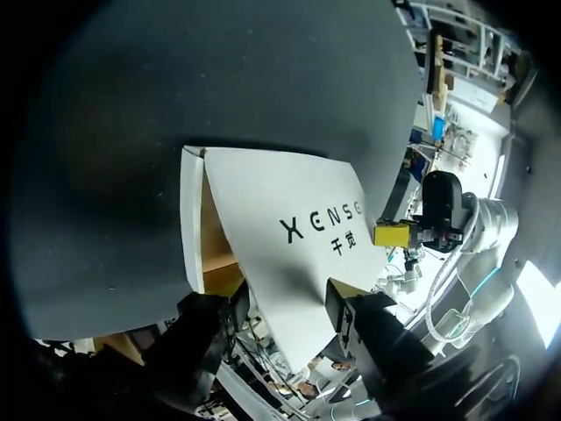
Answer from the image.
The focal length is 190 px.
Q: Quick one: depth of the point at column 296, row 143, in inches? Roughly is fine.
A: 8
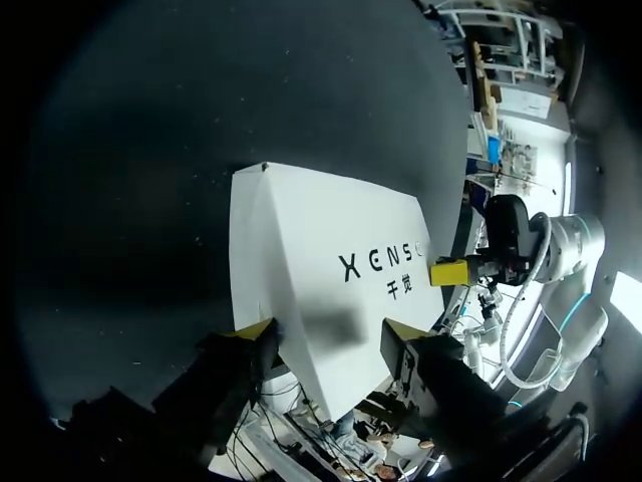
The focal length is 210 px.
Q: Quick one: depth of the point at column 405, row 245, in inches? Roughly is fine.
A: 7
